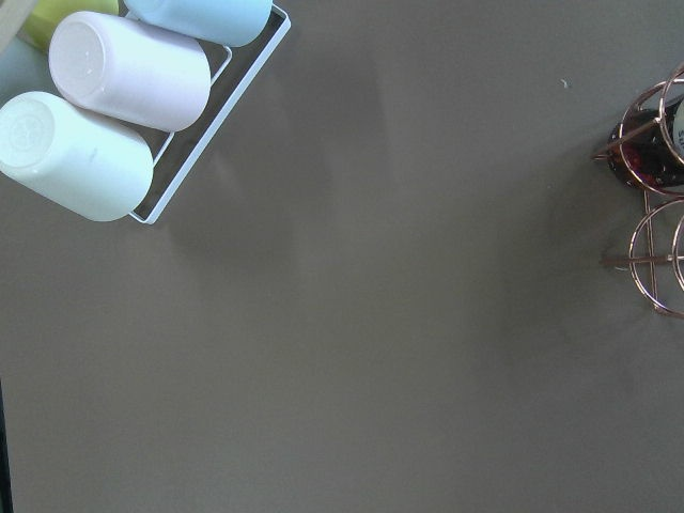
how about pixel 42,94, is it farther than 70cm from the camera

No.

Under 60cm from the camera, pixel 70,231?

Yes.

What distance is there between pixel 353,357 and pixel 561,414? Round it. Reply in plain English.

I get 18cm.

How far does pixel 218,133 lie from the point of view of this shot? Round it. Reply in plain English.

It's 46cm away.

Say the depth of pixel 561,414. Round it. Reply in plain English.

Its depth is about 42cm.

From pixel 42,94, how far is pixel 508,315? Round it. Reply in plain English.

About 38cm apart.

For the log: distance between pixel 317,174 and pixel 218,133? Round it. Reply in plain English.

Around 10cm, point to point.

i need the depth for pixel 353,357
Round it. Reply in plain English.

That's 44cm.

